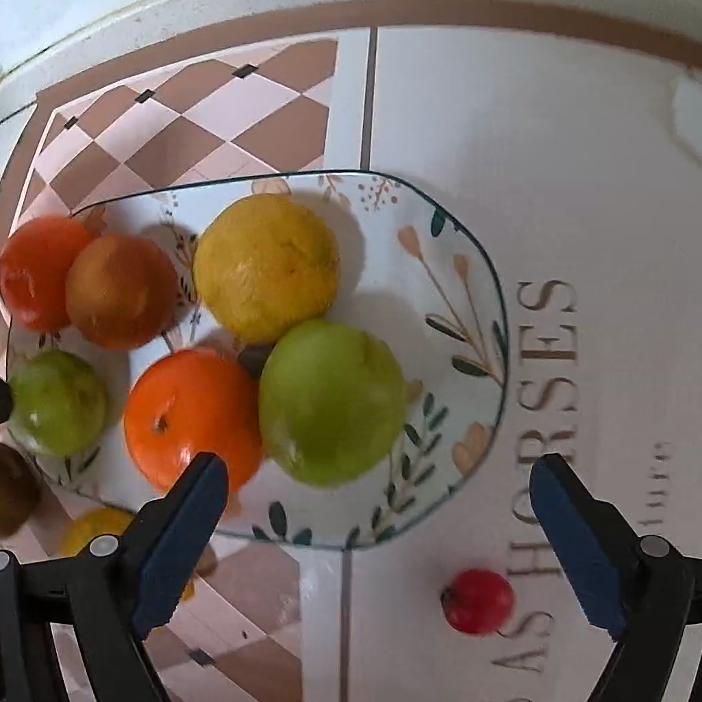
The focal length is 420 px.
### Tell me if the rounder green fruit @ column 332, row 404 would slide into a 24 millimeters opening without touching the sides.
No.

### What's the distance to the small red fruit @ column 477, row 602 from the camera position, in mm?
148 millimeters.

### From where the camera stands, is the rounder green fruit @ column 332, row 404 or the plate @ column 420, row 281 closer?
The rounder green fruit.

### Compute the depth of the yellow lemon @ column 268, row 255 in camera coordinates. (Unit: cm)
14.2 centimeters.

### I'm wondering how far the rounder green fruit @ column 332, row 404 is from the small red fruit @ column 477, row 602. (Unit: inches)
4.2 inches.

